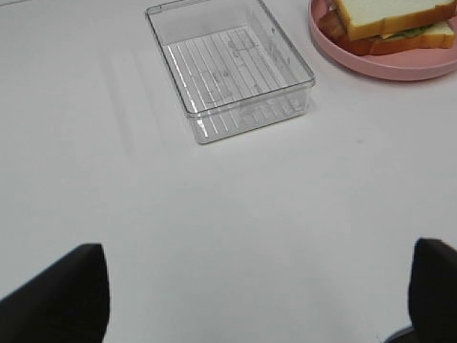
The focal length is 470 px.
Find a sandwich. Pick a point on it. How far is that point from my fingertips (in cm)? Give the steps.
Where the fingertips would meet: at (257, 273), depth ≈ 12.1 cm
Sandwich: at (387, 10), depth ≈ 52.9 cm
Ahead = object depth − fingertip depth = 52.9 − 12.1 = 40.8 cm
Right of the fingertips ≈ 14.5 cm
Down from the fingertips ≈ -18.7 cm
Distance = √(ahead² + right² + down²) = √(40.8² + 14.5² + (-18.7)²) = 47.2 cm
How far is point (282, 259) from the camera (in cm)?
39.0
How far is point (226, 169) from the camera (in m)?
0.45
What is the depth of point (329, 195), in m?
0.43
